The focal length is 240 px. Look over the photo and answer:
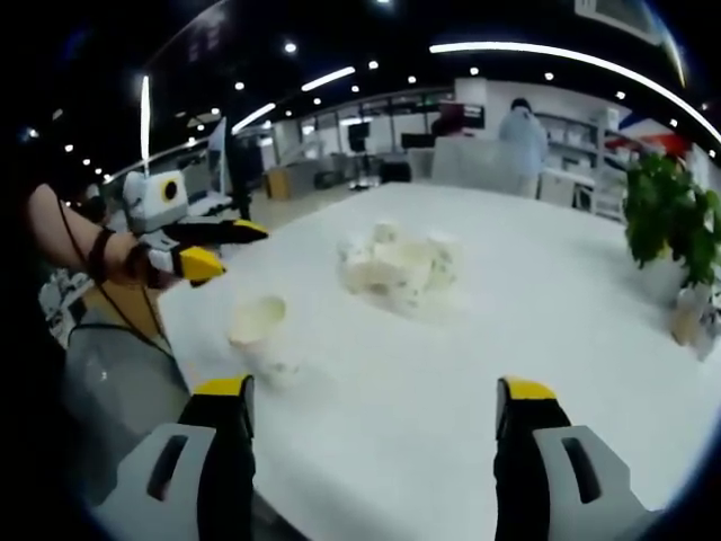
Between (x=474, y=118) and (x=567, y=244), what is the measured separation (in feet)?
8.763

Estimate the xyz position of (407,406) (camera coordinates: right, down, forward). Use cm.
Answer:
(3.4, 13.1, 21.0)

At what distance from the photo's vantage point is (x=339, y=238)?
599 mm

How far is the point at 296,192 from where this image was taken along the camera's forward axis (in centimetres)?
482.8

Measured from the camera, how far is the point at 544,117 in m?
2.855

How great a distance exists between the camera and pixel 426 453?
16.4 centimetres

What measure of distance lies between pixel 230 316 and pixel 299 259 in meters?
0.206

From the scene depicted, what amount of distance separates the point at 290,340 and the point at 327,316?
0.430 ft

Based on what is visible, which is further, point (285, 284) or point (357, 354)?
point (285, 284)

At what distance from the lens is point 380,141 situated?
5093mm

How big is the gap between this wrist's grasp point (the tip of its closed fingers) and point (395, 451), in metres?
0.111

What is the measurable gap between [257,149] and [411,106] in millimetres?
3816

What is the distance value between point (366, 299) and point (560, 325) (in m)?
0.303

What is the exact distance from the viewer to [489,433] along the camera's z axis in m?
0.167

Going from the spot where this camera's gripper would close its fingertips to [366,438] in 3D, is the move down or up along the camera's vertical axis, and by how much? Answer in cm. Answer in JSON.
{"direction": "down", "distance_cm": 9.7}

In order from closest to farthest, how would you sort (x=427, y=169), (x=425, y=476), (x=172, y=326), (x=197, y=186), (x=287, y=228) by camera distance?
(x=425, y=476), (x=172, y=326), (x=287, y=228), (x=427, y=169), (x=197, y=186)

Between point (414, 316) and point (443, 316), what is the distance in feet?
0.135

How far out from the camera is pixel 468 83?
3.416 meters

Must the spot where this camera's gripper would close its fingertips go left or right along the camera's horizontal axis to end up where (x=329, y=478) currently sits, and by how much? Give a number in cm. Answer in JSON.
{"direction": "left", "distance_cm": 4.8}

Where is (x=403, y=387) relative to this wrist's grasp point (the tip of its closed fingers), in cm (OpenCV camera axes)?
(2.2, 6.3, 10.4)

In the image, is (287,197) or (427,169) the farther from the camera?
(287,197)

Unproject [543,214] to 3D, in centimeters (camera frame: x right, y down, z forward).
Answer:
(60.8, -21.2, 67.5)

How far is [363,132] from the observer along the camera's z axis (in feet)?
13.385

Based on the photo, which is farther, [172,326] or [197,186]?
[197,186]

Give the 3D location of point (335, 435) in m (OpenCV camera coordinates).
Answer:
(-0.035, 0.152, 0.187)

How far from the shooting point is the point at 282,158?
16.682 ft

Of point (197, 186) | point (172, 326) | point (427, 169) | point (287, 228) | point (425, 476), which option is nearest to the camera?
point (425, 476)
